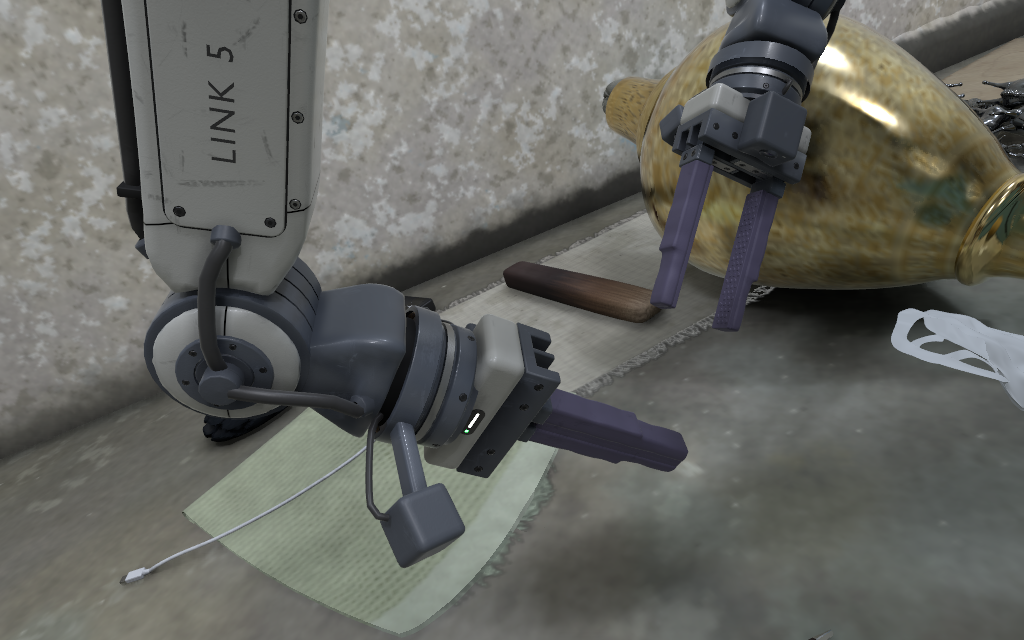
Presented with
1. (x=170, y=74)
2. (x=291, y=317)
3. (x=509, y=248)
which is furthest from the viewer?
(x=509, y=248)

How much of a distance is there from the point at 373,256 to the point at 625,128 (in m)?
0.480

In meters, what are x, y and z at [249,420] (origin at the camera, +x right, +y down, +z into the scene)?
(-0.342, 0.131, 0.800)

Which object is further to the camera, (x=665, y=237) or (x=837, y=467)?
(x=837, y=467)

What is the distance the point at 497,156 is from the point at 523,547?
75.4 cm

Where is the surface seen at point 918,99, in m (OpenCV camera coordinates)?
(0.363, -0.197, 0.548)

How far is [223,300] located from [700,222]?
1.733 ft

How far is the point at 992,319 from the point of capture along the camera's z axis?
60.1 cm

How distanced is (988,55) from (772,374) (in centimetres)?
126.2

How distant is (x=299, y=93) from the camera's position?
20.9 cm

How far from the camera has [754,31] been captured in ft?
1.316

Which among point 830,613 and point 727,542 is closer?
point 830,613

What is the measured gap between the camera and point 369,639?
0.478 metres

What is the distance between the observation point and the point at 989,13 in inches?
54.57

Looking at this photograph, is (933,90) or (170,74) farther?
(933,90)

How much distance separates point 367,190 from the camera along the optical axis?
103.1 centimetres

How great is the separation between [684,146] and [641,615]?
329 mm

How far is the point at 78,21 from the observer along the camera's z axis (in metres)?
0.820

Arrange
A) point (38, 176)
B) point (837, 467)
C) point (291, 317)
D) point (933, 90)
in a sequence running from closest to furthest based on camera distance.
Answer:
1. point (291, 317)
2. point (837, 467)
3. point (933, 90)
4. point (38, 176)

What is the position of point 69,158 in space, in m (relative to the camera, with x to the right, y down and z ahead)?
(-0.625, -0.228, 0.867)

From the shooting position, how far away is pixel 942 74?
1.349m

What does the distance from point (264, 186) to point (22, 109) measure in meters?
0.866

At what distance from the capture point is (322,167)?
39.10 inches
